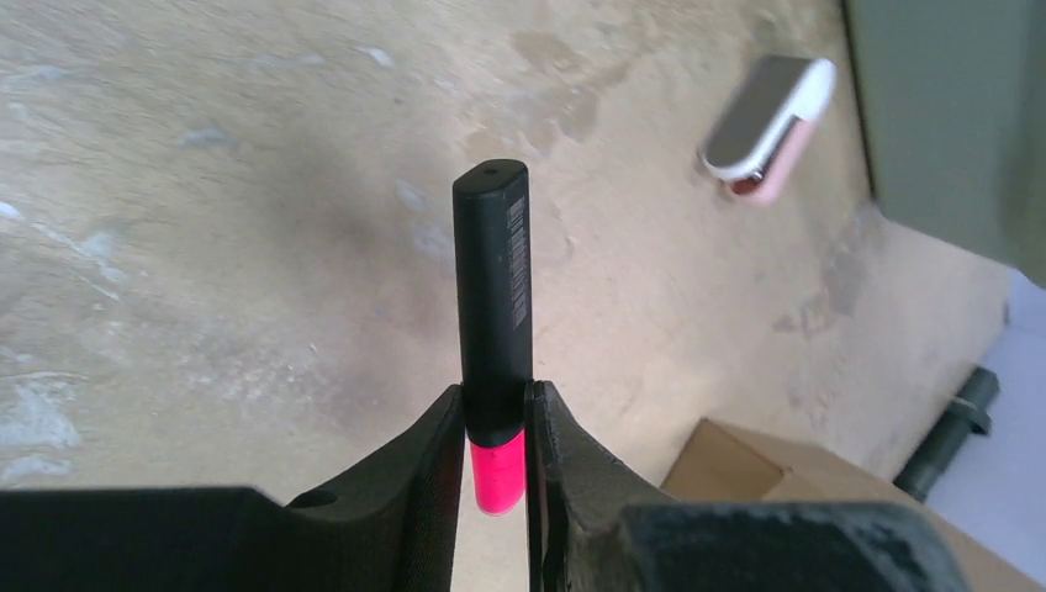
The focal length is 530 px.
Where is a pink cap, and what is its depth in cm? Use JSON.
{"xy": [498, 463], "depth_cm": 14.4}
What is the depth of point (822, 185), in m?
0.32
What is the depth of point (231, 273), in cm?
15.3
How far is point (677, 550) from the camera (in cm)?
3.2
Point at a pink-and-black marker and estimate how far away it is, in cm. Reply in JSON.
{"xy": [491, 188], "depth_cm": 11.5}
